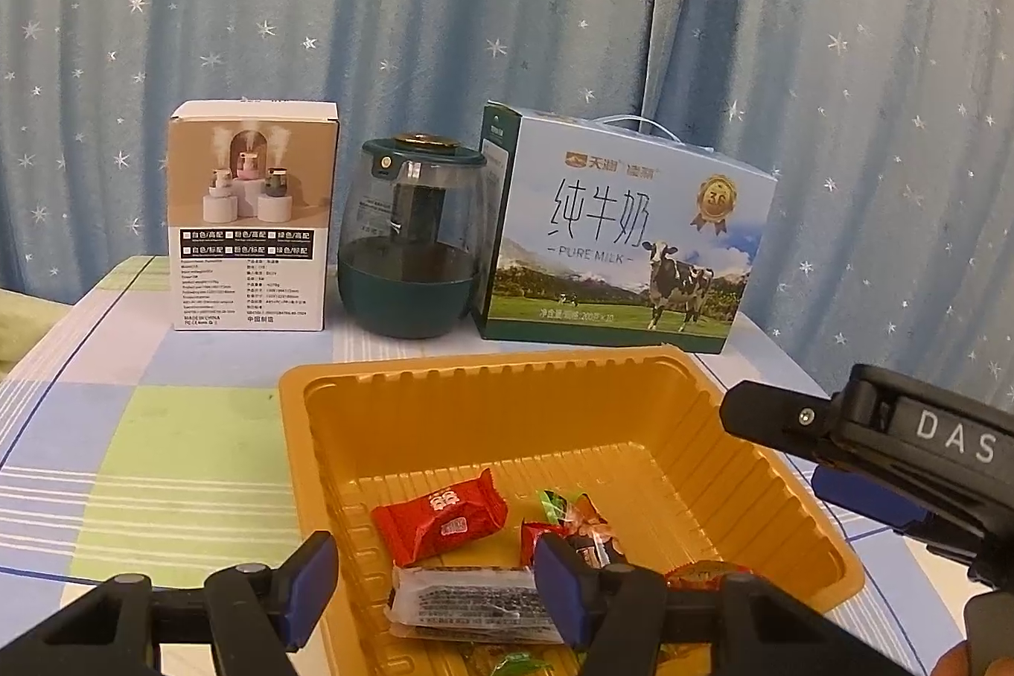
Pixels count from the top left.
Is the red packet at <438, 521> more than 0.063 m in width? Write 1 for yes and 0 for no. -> 0
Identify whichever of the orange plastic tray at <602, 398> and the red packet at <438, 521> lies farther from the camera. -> The orange plastic tray sits farther back.
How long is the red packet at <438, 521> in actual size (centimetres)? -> Roughly 6.6 cm at its longest.
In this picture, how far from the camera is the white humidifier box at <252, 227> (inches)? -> 15.9 in.
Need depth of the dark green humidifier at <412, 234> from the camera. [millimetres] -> It's 428 mm away.
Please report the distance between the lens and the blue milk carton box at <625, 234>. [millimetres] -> The camera is 454 mm from the blue milk carton box at <625, 234>.
